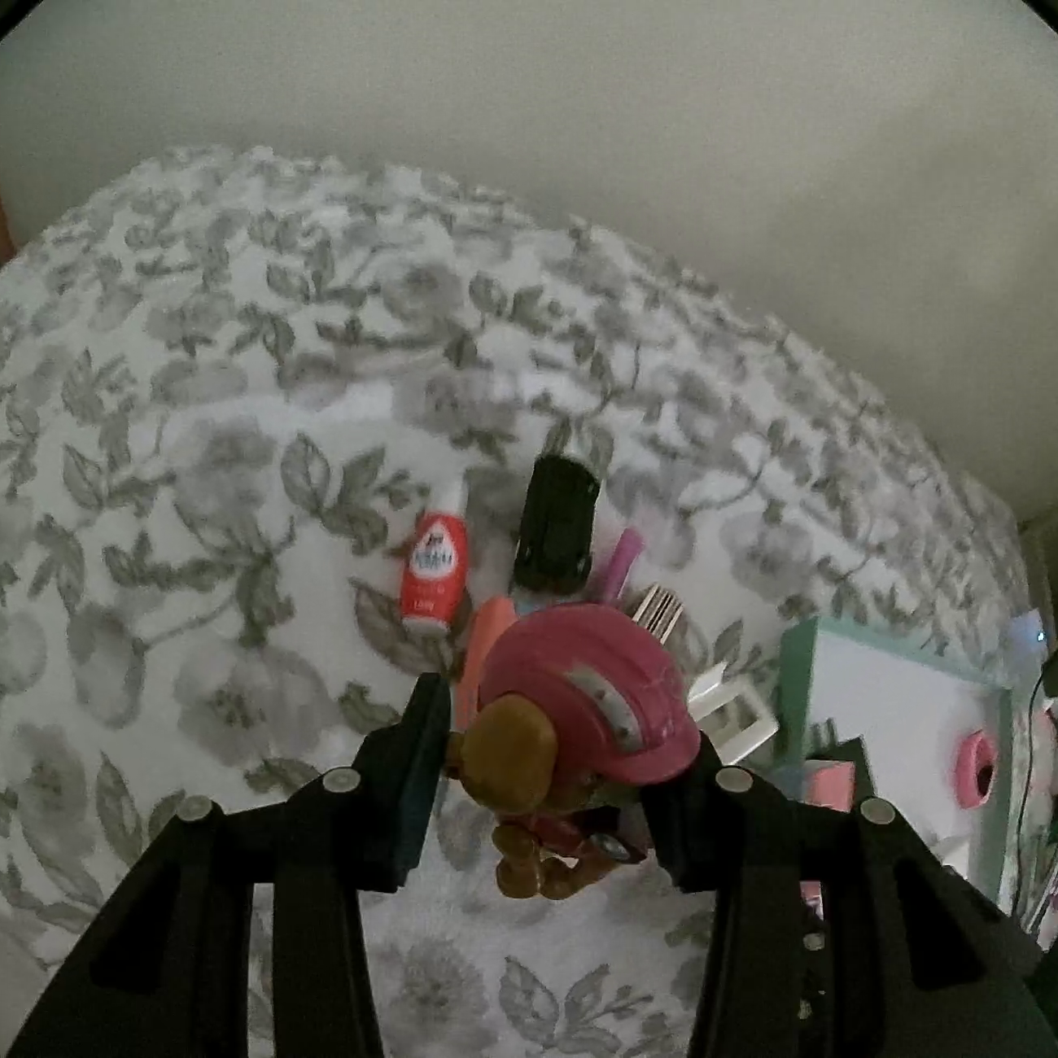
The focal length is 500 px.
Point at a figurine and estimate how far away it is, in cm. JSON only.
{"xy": [580, 721], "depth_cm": 8.7}
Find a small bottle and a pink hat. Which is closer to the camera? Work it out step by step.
Small bottle: at (435, 570), depth ≈ 21.0 cm
Pink hat: at (598, 674), depth ≈ 8.9 cm
Depths: 8.9 < 21.0
Answer: pink hat
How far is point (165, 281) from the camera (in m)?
0.258
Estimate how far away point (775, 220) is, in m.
0.358
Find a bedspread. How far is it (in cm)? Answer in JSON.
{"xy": [164, 465], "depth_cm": 21.0}
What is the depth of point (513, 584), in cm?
23.6
